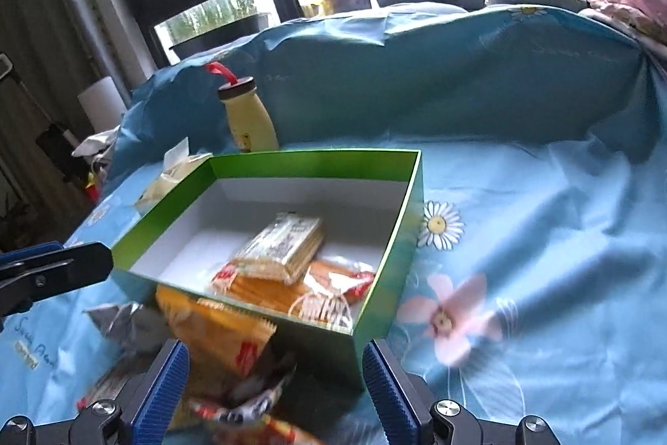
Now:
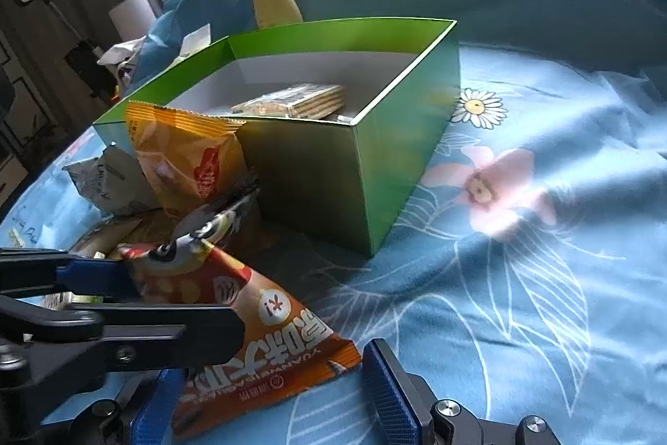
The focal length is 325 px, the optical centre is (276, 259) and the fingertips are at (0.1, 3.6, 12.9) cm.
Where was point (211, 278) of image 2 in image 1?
[268, 437]
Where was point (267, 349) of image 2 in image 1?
out of view
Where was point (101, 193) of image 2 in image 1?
[129, 341]
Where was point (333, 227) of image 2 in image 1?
[334, 374]
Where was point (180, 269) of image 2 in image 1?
[246, 430]
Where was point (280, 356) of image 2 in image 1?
out of view
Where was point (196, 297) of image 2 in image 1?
out of view
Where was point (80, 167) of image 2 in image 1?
[102, 314]
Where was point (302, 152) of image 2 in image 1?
[312, 337]
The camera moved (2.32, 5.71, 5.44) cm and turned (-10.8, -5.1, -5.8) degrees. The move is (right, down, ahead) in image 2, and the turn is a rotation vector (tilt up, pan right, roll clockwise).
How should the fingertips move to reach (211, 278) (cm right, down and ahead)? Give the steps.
In image 1: (268, 437)
Lens distortion: too large to triangulate
Depth by eye ≈ 11.2 cm
Right of the camera = (x - centre x) × depth / focal length = (211 - 276) × 11.2 / 325 = -2.2 cm
Down from the camera = (y - centre y) × depth / focal length = (278 - 259) × 11.2 / 325 = 0.7 cm
Offset = (right, down, depth) - fingertips = (-2.2, 0.7, 11.2) - (0.1, 3.6, 12.9) = (-2.3, -2.9, -1.7) cm
Between the fingers? no
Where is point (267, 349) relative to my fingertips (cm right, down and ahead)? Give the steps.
In image 1: out of view, so can't triangulate
Depth by eye ≈ 11.5 cm
Right of the camera = (x - centre x) × depth / focal length = (267 - 276) × 11.5 / 325 = -0.3 cm
Down from the camera = (y - centre y) × depth / focal length = (349 - 259) × 11.5 / 325 = 3.2 cm
Offset = (right, down, depth) - fingertips = (-0.3, 3.2, 11.5) - (0.1, 3.6, 12.9) = (-0.4, -0.4, -1.4) cm
Between the fingers? yes
